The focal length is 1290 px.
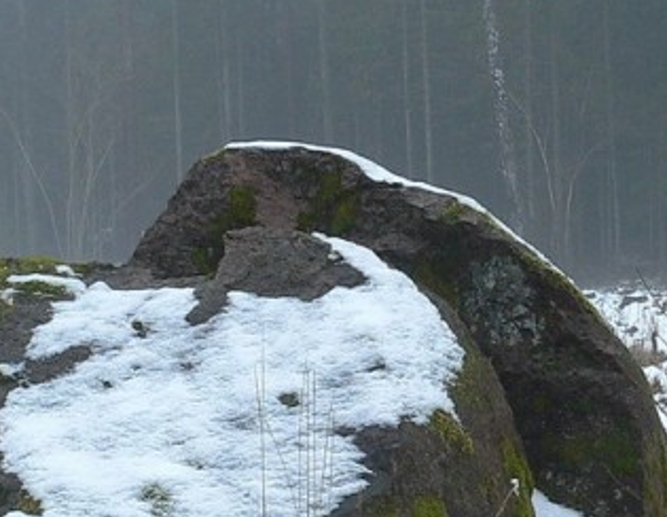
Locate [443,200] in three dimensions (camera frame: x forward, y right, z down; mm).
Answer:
(5999, 515, -271)

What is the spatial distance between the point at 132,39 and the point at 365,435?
26553 mm

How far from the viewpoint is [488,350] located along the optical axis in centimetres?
573

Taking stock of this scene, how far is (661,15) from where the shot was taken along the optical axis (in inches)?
1254

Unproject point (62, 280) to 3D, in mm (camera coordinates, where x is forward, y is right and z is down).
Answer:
(5778, -1198, 100)

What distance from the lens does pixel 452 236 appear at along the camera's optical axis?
5859mm

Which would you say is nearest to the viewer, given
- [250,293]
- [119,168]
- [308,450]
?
[308,450]

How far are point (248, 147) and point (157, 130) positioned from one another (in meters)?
28.1

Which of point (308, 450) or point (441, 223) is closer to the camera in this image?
point (308, 450)

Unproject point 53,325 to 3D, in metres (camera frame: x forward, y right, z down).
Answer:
(5.38, -1.15, 0.28)

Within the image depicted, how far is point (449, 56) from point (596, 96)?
3680mm

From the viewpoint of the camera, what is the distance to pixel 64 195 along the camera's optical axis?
34.4 m

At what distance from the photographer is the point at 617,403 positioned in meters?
5.53

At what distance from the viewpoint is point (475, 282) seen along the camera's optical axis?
5.82 m

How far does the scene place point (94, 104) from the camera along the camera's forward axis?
781 inches

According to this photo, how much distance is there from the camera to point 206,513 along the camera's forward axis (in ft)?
14.0

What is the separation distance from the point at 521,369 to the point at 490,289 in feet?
1.29

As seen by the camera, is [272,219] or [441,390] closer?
[441,390]

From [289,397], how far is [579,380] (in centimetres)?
147

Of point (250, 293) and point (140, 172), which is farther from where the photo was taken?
point (140, 172)

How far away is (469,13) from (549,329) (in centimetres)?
2571

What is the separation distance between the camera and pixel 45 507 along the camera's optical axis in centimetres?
436

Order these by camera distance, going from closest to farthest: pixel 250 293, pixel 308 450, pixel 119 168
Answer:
pixel 308 450 → pixel 250 293 → pixel 119 168
